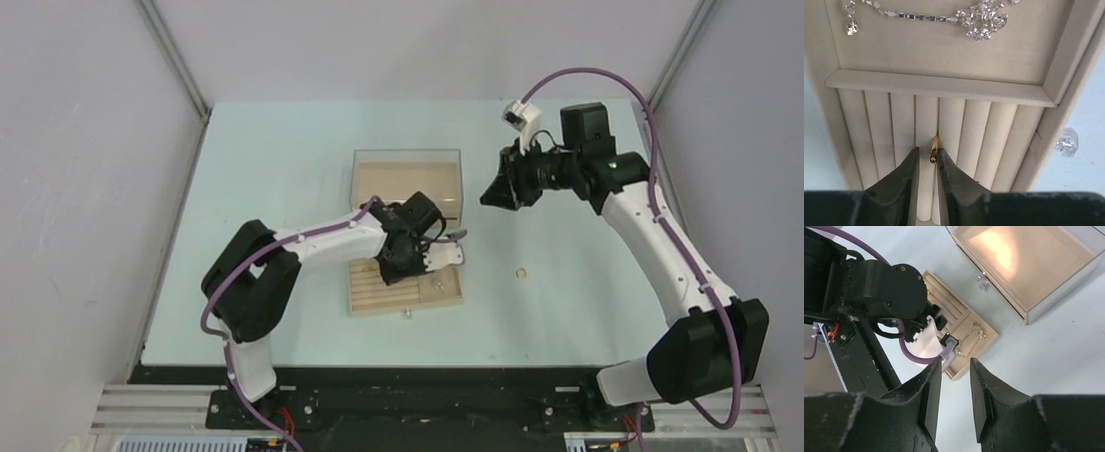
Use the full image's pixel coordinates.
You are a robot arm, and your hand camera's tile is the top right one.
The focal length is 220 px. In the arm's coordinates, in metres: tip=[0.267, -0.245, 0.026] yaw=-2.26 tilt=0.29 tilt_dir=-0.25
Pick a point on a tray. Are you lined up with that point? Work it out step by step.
Tray: pixel (1057, 124)
Where the gripper would land: (927, 148)
Gap right in the picture ≈ 0.072 m
Gap up in the picture ≈ 0.034 m
Picture right, in the arm's axes = (cos(yaw), sin(yaw)) = (cos(-2.26), sin(-2.26)) = (-0.636, -0.772)
Picture up, in the arm's axes = (-sin(yaw), cos(yaw)) = (0.772, -0.636)
Move = gap right × picture right + gap up × picture up = 0.072 × (-0.636, -0.772) + 0.034 × (0.772, -0.636) = (-0.020, -0.077) m
Goal = tip + move = (0.267, -0.245) + (-0.020, -0.077) = (0.247, -0.322) m
Distance to move = √((-0.020)² + (-0.077)²) = 0.080 m
Lined up (within 0.02 m)? 0.080 ≥ 0.02, so no
